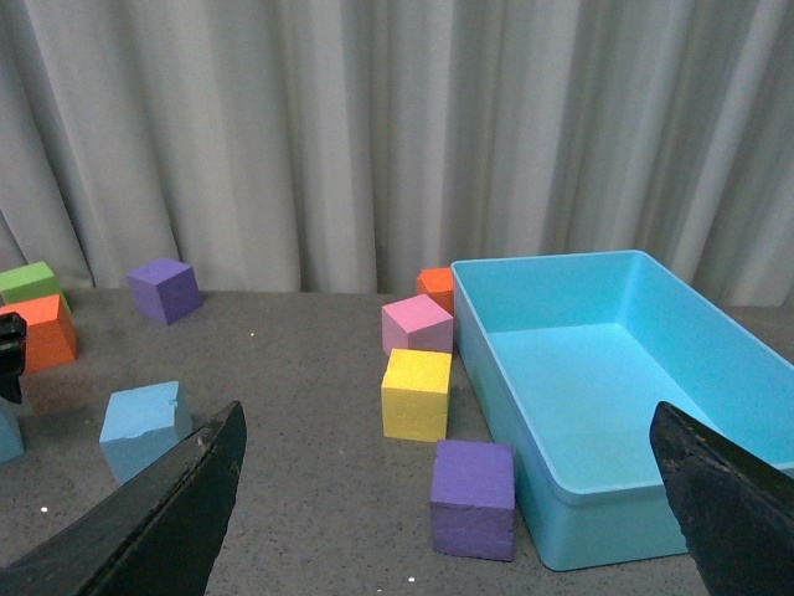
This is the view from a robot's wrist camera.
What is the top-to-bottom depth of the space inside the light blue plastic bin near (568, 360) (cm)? 9.5
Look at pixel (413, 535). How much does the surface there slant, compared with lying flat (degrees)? 0
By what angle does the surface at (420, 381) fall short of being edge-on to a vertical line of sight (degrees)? 87
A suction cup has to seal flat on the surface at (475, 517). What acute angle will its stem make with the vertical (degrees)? 86
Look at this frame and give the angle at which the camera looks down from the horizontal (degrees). 30
